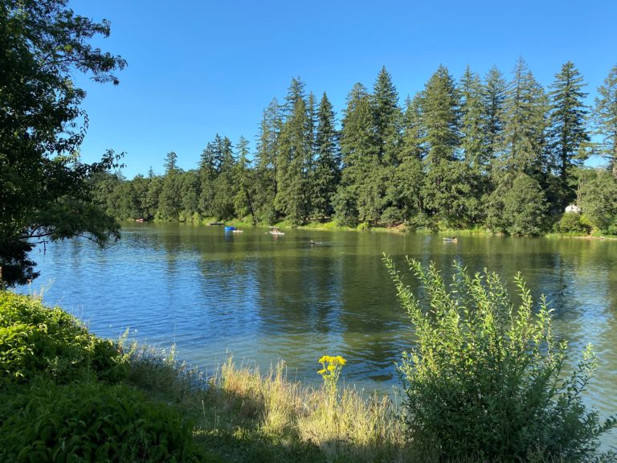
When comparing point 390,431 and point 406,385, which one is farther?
point 406,385

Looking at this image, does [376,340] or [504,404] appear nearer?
[504,404]

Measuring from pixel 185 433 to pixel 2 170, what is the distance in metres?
8.10

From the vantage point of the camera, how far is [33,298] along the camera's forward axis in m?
9.88

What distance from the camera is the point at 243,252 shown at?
4088 cm

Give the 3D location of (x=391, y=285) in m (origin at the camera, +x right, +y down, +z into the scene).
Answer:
(4.76, 3.10, 23.92)

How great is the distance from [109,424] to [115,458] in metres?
0.22

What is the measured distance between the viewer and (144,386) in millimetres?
7309

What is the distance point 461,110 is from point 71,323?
73.7m

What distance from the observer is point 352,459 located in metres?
4.98

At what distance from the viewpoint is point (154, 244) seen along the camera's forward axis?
49.3 metres

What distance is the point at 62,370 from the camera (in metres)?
4.81

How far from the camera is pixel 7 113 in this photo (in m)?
8.99

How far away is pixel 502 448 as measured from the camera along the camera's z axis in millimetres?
4805

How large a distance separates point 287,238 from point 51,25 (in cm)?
4833

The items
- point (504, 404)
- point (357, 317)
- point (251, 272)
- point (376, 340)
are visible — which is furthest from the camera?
point (251, 272)

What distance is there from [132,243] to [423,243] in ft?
115

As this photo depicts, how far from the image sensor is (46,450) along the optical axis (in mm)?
2529

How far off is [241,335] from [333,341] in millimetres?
3322

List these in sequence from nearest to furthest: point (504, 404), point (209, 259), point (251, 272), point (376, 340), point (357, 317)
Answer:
1. point (504, 404)
2. point (376, 340)
3. point (357, 317)
4. point (251, 272)
5. point (209, 259)

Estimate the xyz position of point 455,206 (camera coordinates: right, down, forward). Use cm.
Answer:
(2288, -395, 6525)

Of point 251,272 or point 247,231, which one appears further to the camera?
point 247,231

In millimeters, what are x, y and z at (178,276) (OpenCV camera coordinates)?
(-8556, 2940, 27578)
